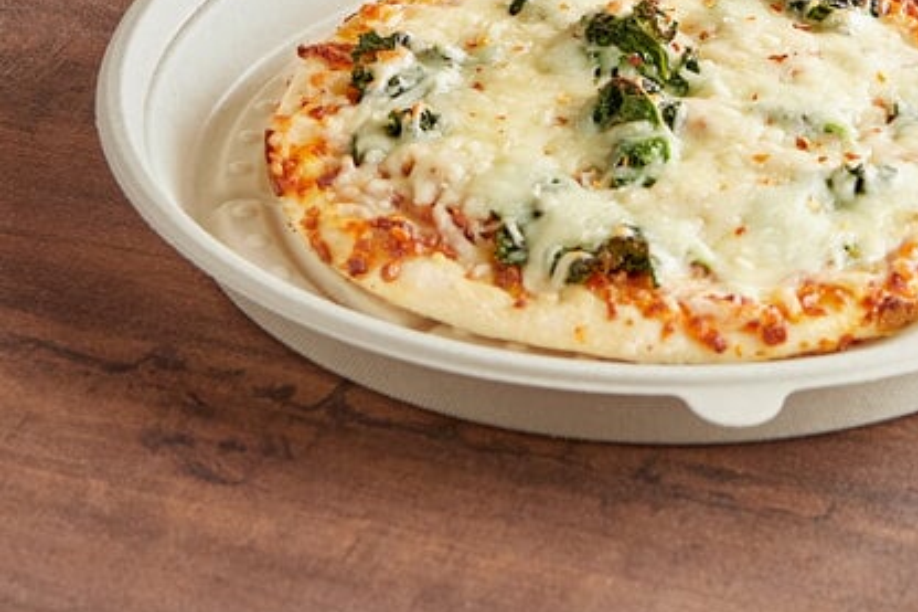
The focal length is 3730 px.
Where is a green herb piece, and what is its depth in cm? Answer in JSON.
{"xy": [643, 45], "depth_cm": 84.5}
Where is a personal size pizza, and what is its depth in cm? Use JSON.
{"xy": [665, 153], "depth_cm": 81.3}
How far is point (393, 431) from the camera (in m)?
0.771
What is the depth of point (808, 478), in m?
0.760
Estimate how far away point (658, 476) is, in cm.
76.0
